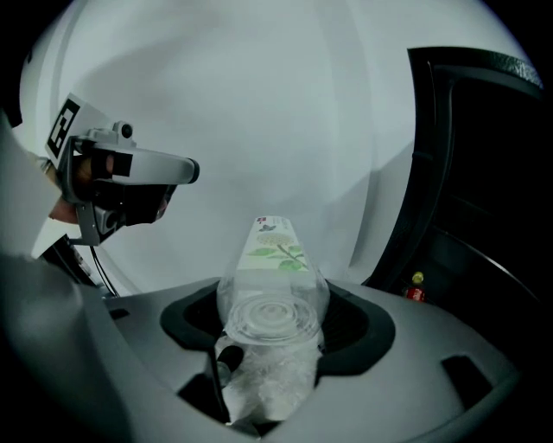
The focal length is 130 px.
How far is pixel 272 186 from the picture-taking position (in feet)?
1.325

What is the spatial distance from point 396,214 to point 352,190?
7.32 inches

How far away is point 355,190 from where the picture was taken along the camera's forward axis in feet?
1.430

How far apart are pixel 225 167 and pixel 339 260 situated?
25.79 inches

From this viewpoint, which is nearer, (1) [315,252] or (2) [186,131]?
(2) [186,131]

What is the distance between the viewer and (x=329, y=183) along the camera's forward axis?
0.502m

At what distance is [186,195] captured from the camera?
0.966 feet

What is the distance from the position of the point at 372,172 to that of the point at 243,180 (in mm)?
421

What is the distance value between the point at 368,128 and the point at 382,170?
0.493 ft

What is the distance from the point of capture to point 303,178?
0.442 m

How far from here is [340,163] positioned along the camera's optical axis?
446 millimetres

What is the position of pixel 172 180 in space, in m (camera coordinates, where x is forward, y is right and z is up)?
(0.092, -0.089, 0.033)

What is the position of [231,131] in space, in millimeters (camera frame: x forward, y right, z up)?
(284, -115, 222)

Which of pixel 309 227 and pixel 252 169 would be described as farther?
pixel 309 227

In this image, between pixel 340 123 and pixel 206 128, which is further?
pixel 340 123

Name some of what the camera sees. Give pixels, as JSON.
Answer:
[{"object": "yellow cap", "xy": [418, 278]}]

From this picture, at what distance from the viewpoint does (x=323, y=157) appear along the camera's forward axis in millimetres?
439

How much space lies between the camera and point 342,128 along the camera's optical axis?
1.252 ft
